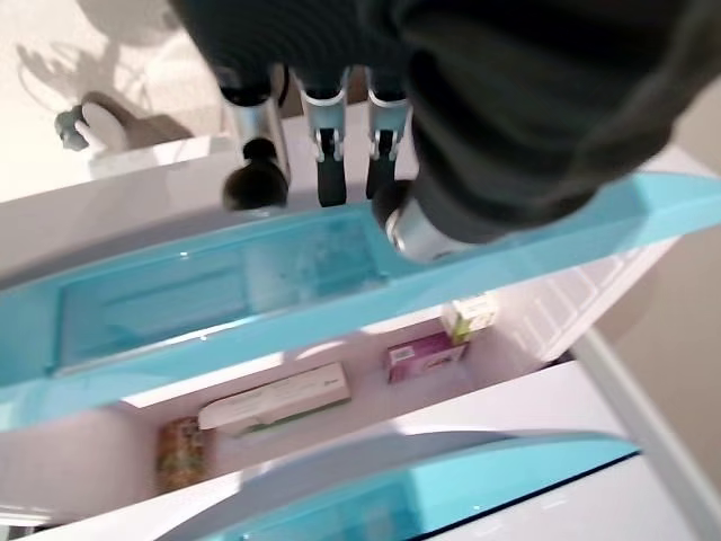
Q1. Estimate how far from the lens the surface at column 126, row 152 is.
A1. Its depth is about 59.5 cm.

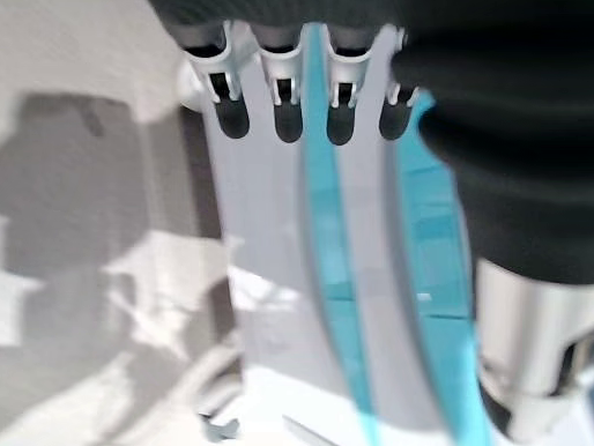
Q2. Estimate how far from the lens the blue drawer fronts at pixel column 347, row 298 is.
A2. Its depth is about 35.8 cm.

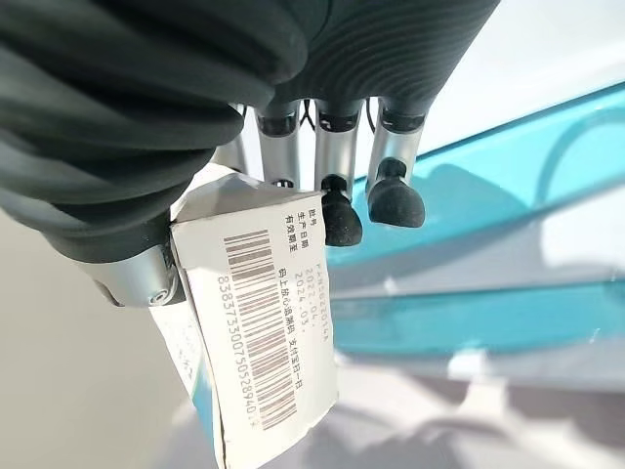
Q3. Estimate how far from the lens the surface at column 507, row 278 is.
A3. Its depth is about 17.0 cm.

